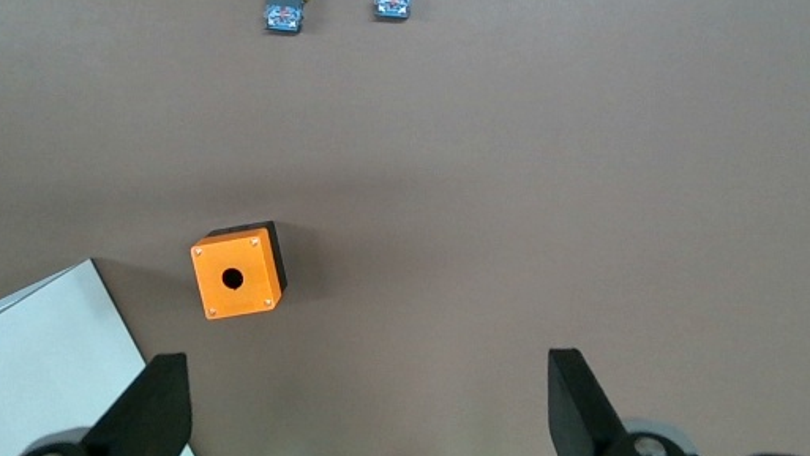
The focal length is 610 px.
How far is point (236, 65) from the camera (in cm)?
64.8
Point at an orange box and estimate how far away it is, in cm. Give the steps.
Location: (239, 264)
Edge pixels: (198, 280), (281, 261)
Size in the image = sqrt((281 - 198)**2 + (280 - 261)**2) = 85 px
Actual size ~ 8.4 cm
Distance from the camera = focal length * actual size / size in the image = 610 * 8.4 / 85 = 60.3 cm
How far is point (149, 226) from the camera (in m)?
0.67
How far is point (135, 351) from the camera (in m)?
0.68
